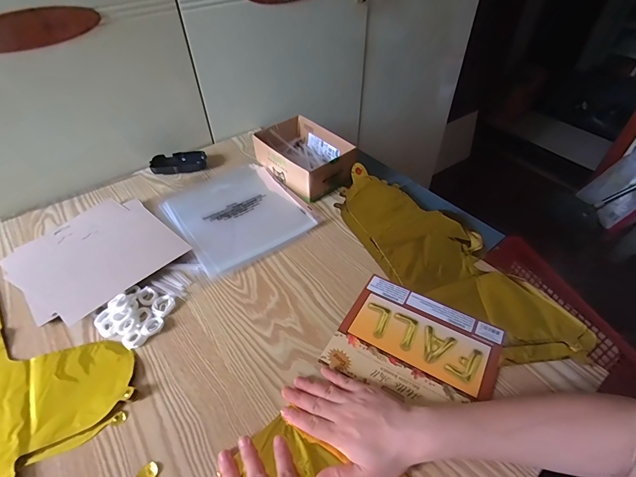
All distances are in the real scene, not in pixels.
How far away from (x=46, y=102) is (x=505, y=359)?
2.842 feet

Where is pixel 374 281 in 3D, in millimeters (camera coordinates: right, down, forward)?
(87, 66, 528)

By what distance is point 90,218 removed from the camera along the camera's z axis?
2.034 ft

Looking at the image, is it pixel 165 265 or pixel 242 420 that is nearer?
pixel 242 420

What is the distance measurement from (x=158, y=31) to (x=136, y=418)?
2.315 ft

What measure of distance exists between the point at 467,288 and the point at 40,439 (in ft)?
1.885

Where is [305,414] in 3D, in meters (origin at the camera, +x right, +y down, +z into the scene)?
(-0.014, 0.196, 0.387)

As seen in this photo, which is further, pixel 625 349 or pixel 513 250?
pixel 513 250

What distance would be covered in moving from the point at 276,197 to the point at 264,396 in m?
0.363

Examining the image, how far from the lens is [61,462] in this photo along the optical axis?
367 mm

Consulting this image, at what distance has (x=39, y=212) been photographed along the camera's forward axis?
64.8 centimetres

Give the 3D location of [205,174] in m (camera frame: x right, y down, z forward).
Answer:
(-0.239, -0.137, 0.739)

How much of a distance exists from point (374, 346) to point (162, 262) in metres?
0.351

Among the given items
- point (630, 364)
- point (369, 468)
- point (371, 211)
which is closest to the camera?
point (369, 468)

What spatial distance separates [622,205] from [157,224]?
7.536 ft

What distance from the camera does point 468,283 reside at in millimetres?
538

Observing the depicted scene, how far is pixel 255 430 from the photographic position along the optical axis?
388mm

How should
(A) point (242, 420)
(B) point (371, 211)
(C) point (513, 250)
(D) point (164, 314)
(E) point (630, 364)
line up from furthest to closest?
(C) point (513, 250)
(E) point (630, 364)
(B) point (371, 211)
(D) point (164, 314)
(A) point (242, 420)

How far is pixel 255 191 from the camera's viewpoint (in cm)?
67.9

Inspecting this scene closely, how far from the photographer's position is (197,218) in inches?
24.40

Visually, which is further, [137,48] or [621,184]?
[621,184]

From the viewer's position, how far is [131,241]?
1.897 ft

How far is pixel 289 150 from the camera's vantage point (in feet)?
2.464
